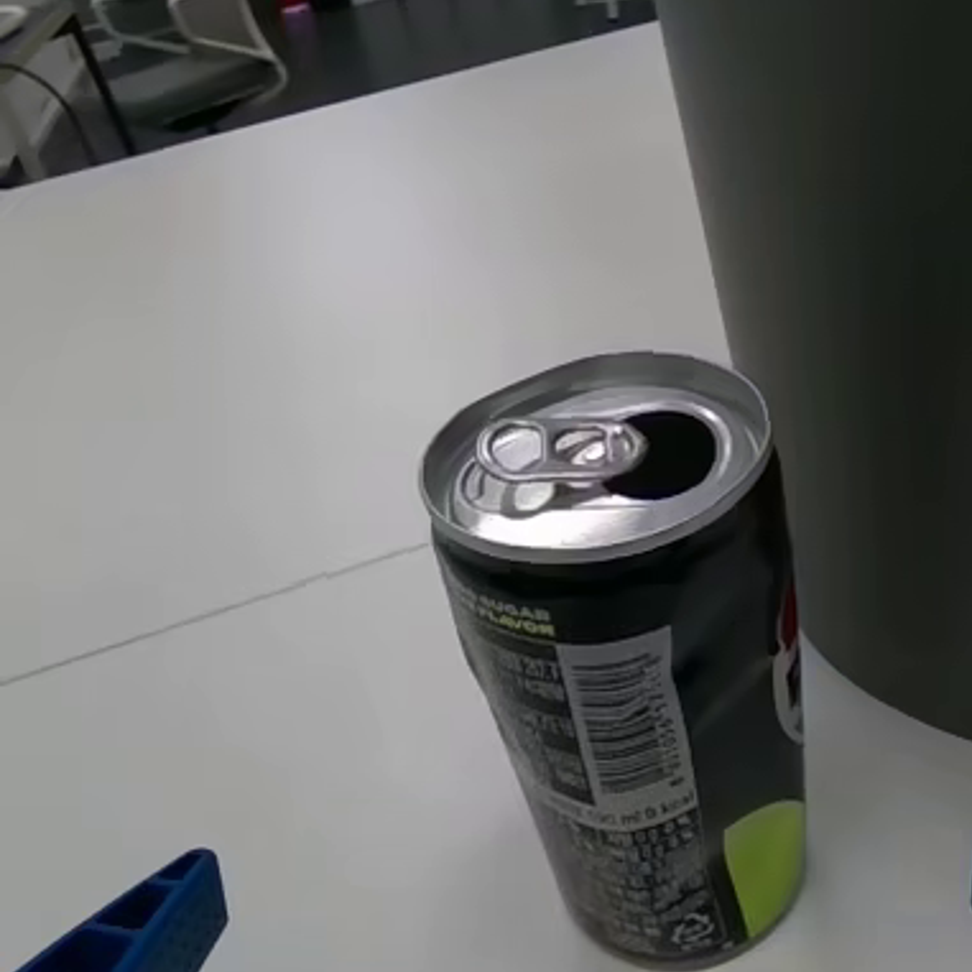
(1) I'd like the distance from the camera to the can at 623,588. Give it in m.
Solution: 0.131 metres
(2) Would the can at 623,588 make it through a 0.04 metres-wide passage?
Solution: no
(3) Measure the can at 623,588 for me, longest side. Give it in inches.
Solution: 4.4 inches
